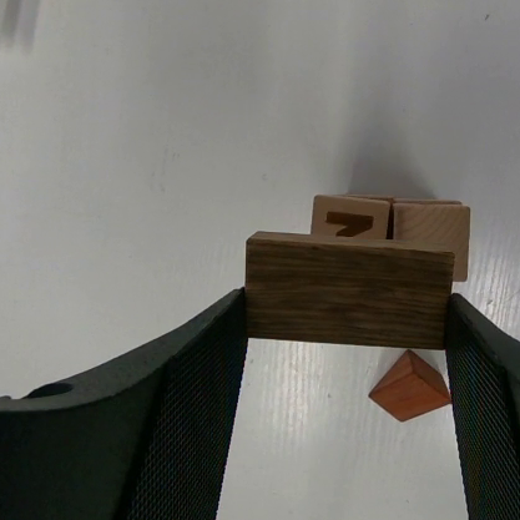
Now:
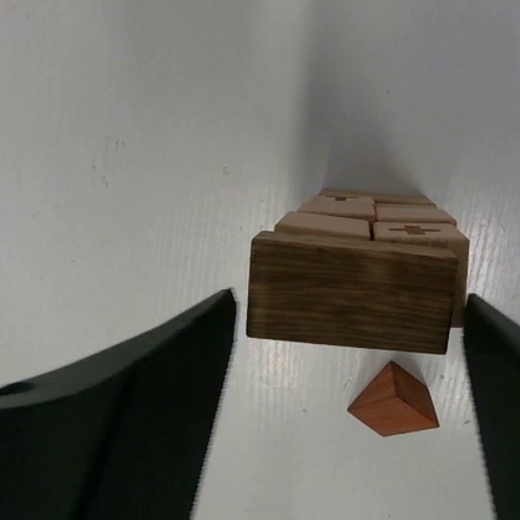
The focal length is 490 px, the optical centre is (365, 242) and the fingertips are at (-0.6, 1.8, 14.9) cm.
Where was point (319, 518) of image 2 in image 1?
[342, 502]
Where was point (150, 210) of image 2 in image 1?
[199, 213]
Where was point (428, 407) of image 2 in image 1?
[441, 384]
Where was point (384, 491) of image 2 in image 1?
[402, 476]
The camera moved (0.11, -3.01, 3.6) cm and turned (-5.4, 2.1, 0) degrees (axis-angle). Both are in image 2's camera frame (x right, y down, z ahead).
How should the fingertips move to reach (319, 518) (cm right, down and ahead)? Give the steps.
Same point in image 1: (342, 502)
Lens distortion: small
Without the rotation = (342, 502) rotated by (5.4, -2.1, 0) degrees = (325, 446)
Disparity in y = 446 - 518 = -72 px
Pixels from centre = 446 - 242 = 204 px
Depth = (focal length × move down - pixels from centre × move ahead) / disparity = (490 × (-3.01) - 204 × 3.6) / (-72) = (-1474.9 - 734.4) / (-72) = -2209.3 / (-72) = 30.7 cm
Right of the camera ≈ -2.9 cm
Down from the camera ≈ 17.5 cm
From the fingertips = (right, down, depth) - fingertips = (-2.9, 17.5, 30.7) - (-0.6, 1.8, 14.9) = (-2.3, 15.7, 15.8) cm
Between the fingers? no
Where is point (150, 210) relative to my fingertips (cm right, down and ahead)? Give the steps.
Same point in image 1: (199, 213)
Lens distortion: small
Without the rotation = (199, 213) rotated by (5.4, -2.1, 0) degrees = (177, 166)
Disparity in y = 166 - 210 = -44 px
Pixels from centre = 166 - 242 = -76 px
Depth = (focal length × move down - pixels from centre × move ahead) / disparity = (490 × (-3.01) - (-76) × 3.6) / (-44) = (-1474.9 - (-273.6)) / (-44) = -1201.3 / (-44) = 27.3 cm
Right of the camera = (x - centre x) × depth / focal length = (150 - 365) × 27.3 / 490 = -12.0 cm
Down from the camera = (y - centre y) × depth / focal length = (210 - 242) × 27.3 / 490 = -1.8 cm
From the fingertips = (right, down, depth) - fingertips = (-12.0, -1.8, 27.3) - (-0.6, 1.8, 14.9) = (-11.4, -3.6, 12.4) cm
Between the fingers? no
